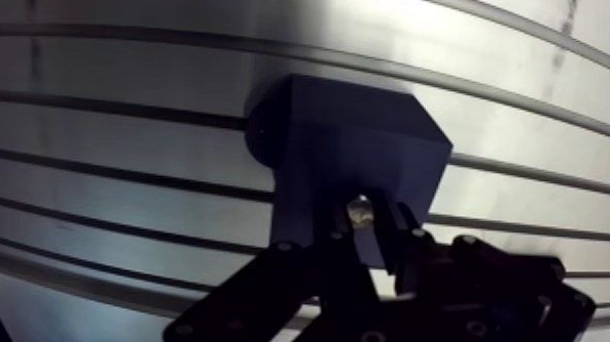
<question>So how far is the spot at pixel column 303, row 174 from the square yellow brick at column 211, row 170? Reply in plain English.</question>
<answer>This image doesn't seem to have a square yellow brick in it.</answer>
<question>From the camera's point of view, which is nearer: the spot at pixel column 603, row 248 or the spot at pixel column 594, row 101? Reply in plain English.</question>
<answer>The spot at pixel column 594, row 101, it seems.</answer>
